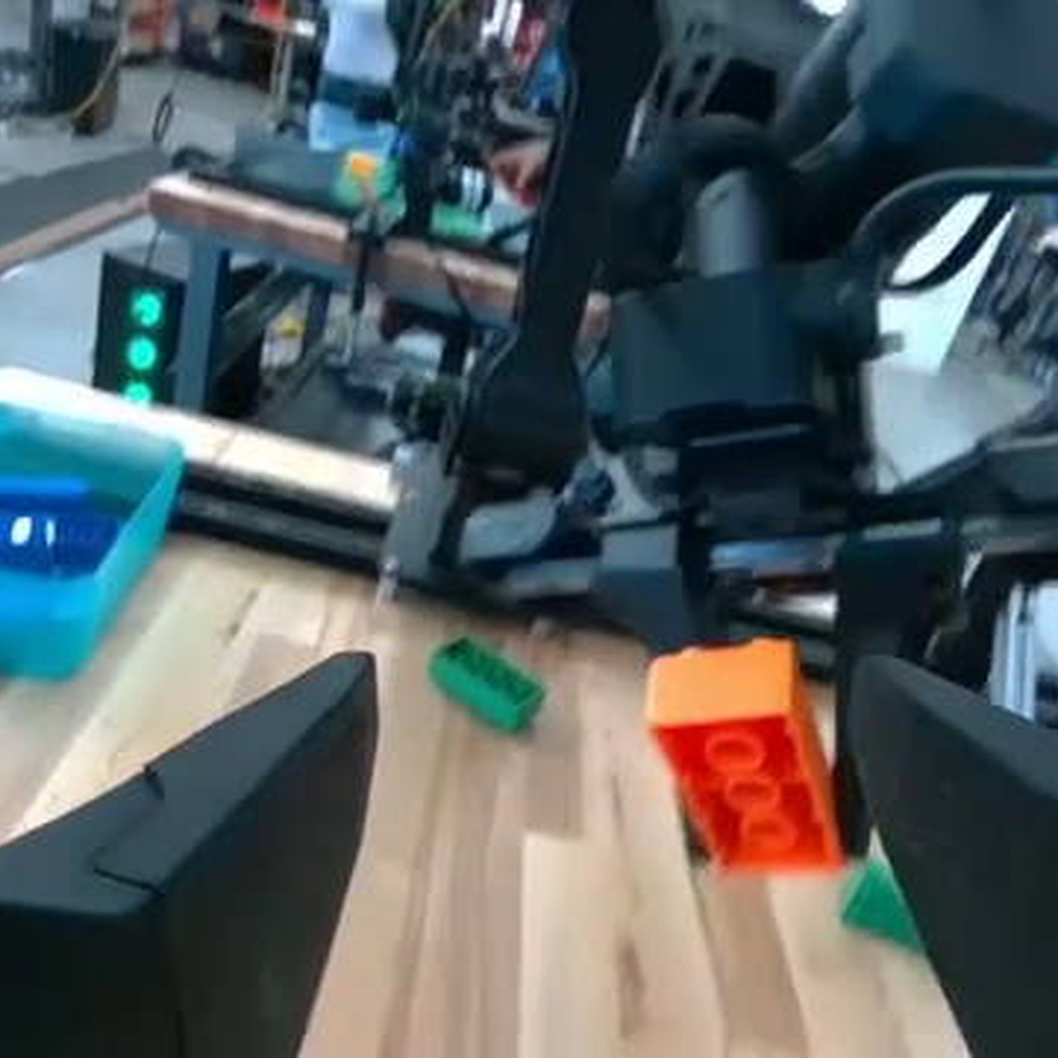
- What gripper opening do I need for the held block? In millimetres, please.
= 34
